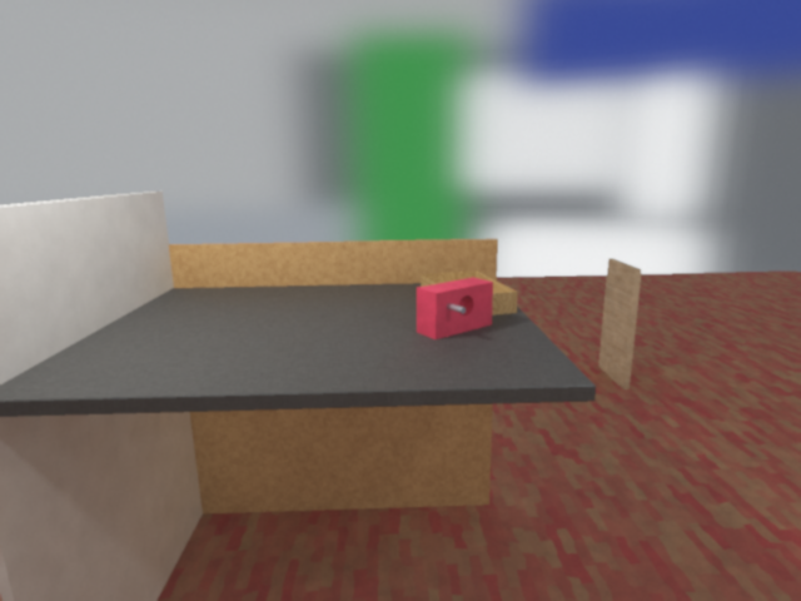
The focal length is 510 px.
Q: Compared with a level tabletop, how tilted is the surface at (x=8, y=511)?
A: roughly 90 degrees
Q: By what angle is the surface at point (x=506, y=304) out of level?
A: roughly 90 degrees
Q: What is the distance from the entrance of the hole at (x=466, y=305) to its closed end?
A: roughly 27 millimeters
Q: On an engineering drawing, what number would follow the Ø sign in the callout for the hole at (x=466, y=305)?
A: roughly 46 millimeters
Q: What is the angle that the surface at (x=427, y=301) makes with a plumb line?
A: roughly 0 degrees
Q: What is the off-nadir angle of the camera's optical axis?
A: roughly 76 degrees
